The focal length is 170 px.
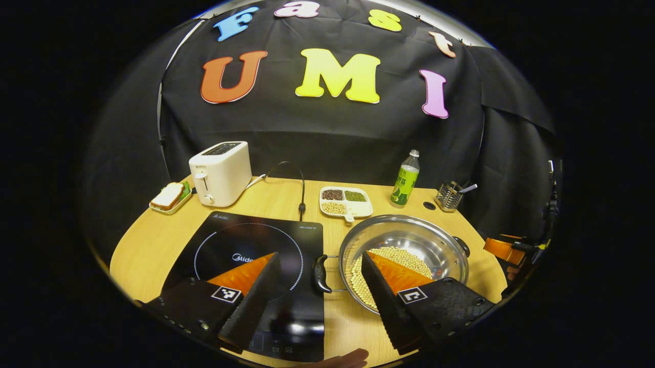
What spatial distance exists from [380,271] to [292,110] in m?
0.65

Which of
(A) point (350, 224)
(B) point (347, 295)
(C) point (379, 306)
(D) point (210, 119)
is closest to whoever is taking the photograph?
(C) point (379, 306)

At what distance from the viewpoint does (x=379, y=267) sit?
0.365 feet

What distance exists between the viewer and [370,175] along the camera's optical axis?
73.0cm

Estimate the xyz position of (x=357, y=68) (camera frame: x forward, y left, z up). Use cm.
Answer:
(50.0, -13.3, 56.0)

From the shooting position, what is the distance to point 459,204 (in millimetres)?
703

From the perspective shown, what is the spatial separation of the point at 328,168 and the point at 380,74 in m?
0.54

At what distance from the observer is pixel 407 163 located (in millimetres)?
425

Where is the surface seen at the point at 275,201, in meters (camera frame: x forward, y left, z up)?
(0.459, 0.147, -0.049)

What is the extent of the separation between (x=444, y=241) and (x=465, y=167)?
2.180ft

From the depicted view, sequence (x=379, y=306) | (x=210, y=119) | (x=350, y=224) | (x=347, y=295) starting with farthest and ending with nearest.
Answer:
(x=210, y=119)
(x=350, y=224)
(x=347, y=295)
(x=379, y=306)

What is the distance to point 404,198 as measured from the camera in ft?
1.50

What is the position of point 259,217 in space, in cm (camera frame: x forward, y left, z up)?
(34.3, 15.1, -8.0)

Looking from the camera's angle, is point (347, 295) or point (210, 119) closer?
point (347, 295)

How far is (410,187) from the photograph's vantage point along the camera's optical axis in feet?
1.43

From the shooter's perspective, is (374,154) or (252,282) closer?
(252,282)

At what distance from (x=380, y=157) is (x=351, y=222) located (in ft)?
1.39

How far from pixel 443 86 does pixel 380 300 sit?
35.48 inches

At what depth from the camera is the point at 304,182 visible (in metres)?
0.56

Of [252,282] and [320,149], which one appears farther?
[320,149]

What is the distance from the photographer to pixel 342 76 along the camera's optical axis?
522 mm

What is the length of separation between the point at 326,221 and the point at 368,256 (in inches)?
10.64

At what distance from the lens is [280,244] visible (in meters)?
0.29
